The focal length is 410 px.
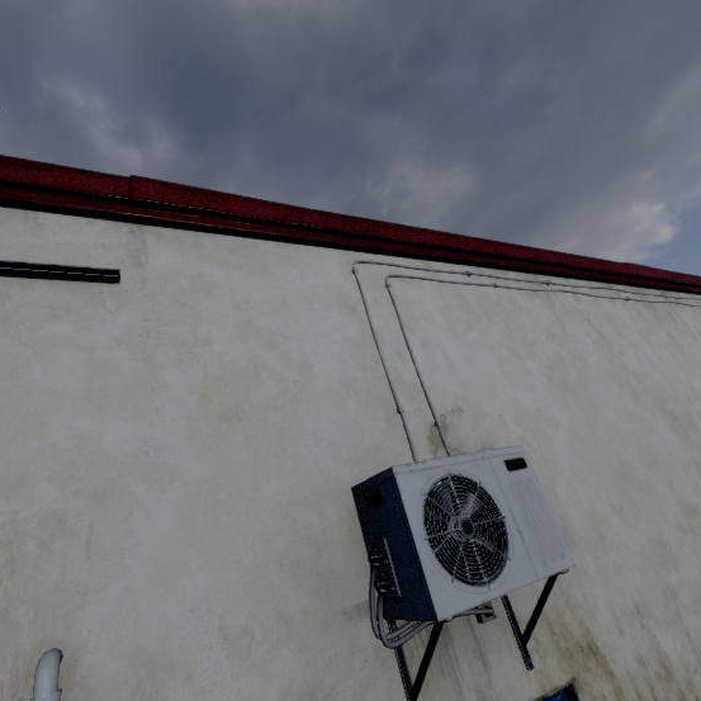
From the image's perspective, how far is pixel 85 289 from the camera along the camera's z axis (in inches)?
72.7

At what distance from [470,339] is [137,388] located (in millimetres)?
2170

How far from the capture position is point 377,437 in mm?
2162

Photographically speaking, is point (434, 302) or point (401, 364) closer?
point (401, 364)

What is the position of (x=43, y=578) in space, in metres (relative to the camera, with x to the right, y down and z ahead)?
(-1.02, 0.76, 1.29)

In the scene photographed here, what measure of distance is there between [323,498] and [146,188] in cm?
190

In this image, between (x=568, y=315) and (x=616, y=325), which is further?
(x=616, y=325)

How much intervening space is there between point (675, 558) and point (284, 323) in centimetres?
293

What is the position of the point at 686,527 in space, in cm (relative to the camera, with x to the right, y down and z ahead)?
(233, 124, 294)

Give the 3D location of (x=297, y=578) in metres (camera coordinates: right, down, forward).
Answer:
(-0.22, 0.93, 1.64)

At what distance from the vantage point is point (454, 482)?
5.62 ft

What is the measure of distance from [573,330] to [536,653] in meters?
2.55

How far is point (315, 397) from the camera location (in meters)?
2.11

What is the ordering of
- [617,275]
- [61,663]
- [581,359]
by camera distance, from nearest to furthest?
[61,663] < [581,359] < [617,275]

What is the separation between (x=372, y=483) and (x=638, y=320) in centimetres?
392

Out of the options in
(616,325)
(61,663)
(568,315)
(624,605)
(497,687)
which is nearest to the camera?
(61,663)

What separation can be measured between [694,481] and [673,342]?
172 centimetres

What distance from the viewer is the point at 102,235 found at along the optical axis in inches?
79.9

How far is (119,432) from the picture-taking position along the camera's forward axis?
1.61 m

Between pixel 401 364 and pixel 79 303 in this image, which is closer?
pixel 79 303

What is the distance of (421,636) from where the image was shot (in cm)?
175

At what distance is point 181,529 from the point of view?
1544 mm

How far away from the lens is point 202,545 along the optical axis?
1.55 meters
